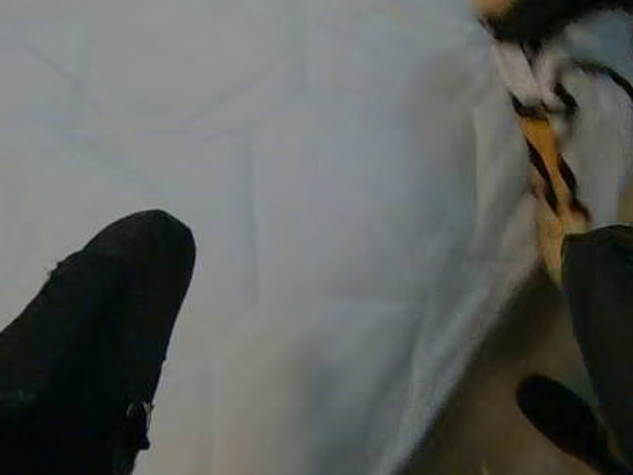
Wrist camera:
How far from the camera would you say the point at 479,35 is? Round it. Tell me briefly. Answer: The range from the camera to the point at 479,35 is 0.31 m.
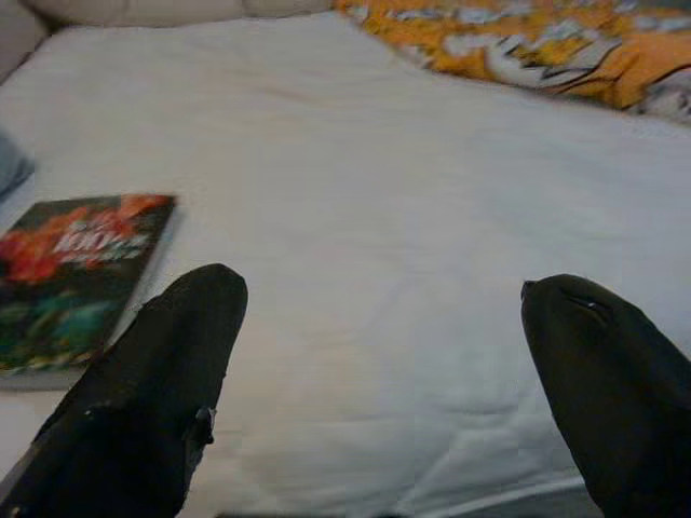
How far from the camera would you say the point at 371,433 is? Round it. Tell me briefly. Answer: The range from the camera to the point at 371,433 is 0.30 m.
